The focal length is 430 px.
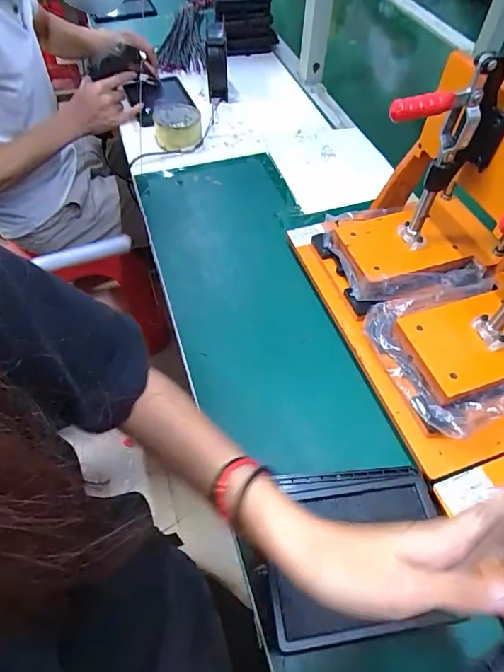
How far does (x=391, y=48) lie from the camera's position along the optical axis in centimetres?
191.8

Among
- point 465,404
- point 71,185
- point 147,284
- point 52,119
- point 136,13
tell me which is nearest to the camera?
point 465,404

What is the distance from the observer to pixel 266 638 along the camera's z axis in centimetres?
37.6

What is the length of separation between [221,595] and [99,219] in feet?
2.569

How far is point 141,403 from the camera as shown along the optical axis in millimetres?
367

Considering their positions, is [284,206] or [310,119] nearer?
[284,206]

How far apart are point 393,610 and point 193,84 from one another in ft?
3.251

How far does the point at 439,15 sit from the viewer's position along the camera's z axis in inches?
49.69

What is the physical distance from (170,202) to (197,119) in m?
0.186

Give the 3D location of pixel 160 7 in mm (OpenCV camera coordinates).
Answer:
(-257, -922, 1174)

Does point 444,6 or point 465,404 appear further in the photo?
point 444,6

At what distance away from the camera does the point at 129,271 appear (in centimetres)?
100.5

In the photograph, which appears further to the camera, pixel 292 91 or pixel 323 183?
pixel 292 91

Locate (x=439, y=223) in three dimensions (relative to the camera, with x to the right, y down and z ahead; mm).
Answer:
(258, -156, 590)

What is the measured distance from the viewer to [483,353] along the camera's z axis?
47.0cm

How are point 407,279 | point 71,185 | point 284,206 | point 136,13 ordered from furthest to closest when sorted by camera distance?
point 136,13
point 71,185
point 284,206
point 407,279

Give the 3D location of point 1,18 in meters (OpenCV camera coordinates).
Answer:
(-0.396, -0.503, 0.661)

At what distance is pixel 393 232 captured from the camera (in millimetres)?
562

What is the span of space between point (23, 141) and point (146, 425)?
27.71 inches

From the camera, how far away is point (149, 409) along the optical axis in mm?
360

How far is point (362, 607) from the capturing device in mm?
229

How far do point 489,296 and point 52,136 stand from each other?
799 millimetres

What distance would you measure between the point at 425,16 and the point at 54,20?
102.8cm
